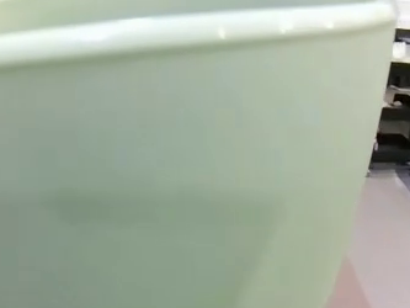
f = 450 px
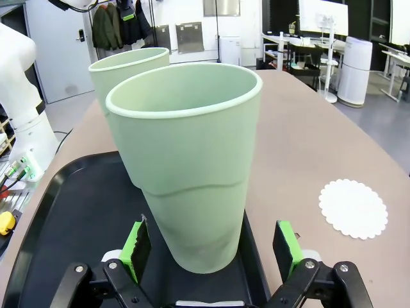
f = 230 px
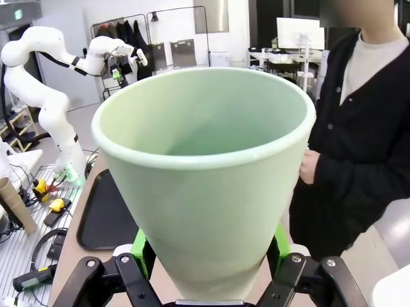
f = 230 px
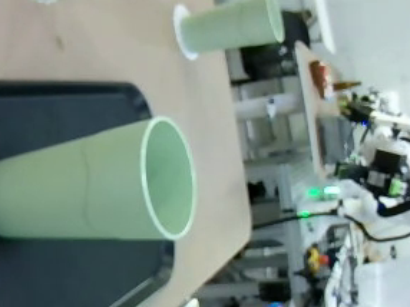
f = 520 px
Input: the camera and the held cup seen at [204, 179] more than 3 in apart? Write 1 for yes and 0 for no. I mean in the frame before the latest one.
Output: 0
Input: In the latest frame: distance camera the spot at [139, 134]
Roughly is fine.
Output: around 13 in
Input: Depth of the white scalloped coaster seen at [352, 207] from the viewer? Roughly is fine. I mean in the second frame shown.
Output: around 9 in
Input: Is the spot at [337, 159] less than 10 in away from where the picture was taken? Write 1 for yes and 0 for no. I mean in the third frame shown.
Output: 0
